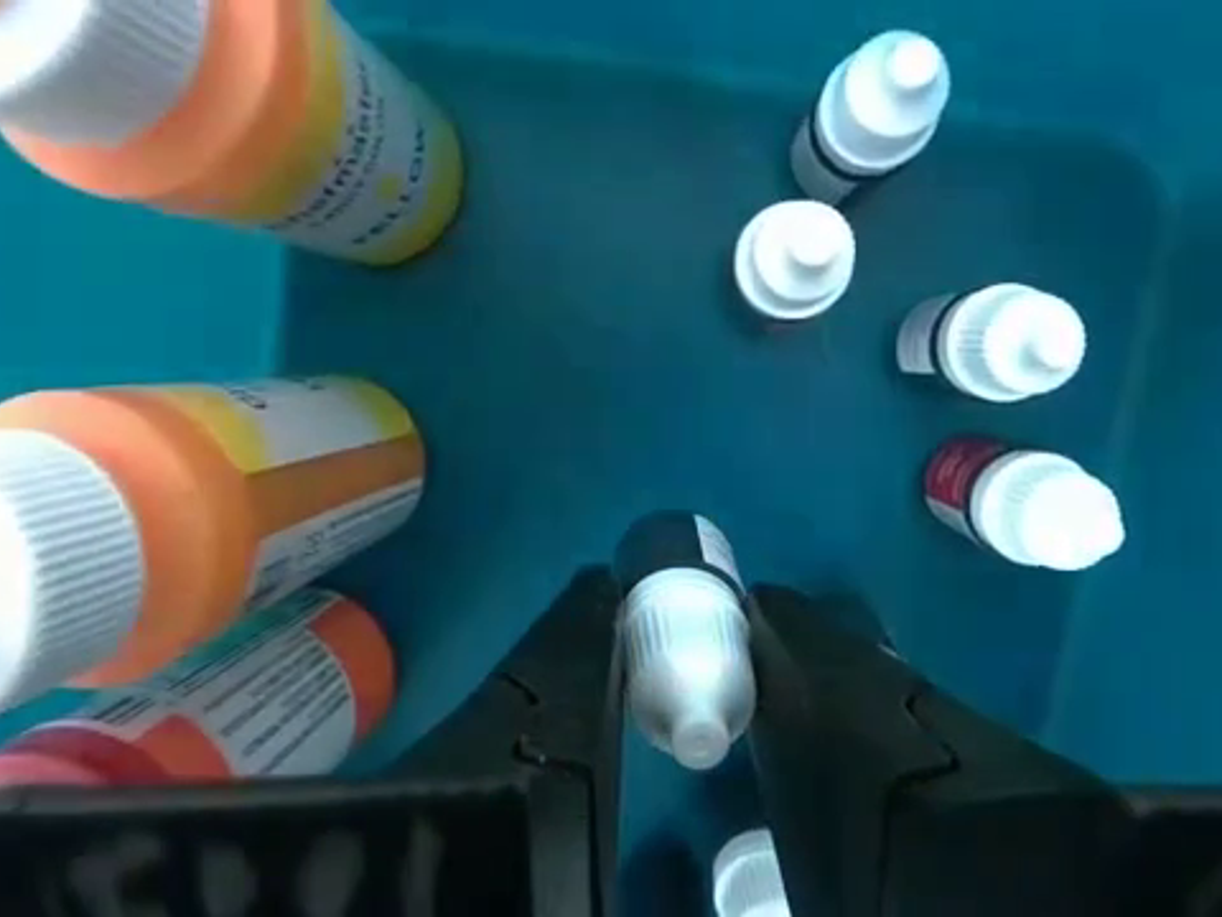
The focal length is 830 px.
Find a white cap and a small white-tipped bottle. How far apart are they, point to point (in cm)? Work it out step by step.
White cap: pixel (795, 245), depth ≈ 11.9 cm
Small white-tipped bottle: pixel (869, 128), depth ≈ 11.7 cm
Gap across the image ≈ 1.9 cm
Depth gap = 11.9 − 11.7 = 0.2 cm
Distance = √(gap across the image² + depth gap²) = √(1.9² + 0.2²) = 1.9 cm
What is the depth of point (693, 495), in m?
0.17
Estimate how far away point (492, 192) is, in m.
0.16
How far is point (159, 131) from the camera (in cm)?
8.4
